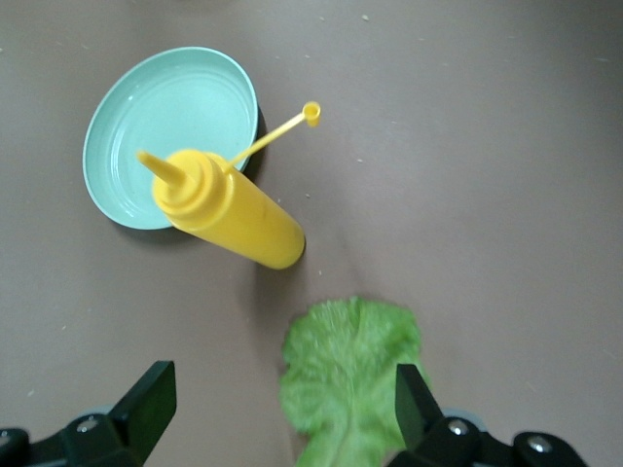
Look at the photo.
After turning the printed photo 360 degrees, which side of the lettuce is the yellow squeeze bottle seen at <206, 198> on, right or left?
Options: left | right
left
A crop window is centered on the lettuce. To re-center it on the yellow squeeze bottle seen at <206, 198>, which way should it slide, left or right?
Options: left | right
left
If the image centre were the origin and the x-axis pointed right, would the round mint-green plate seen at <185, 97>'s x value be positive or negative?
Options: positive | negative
negative
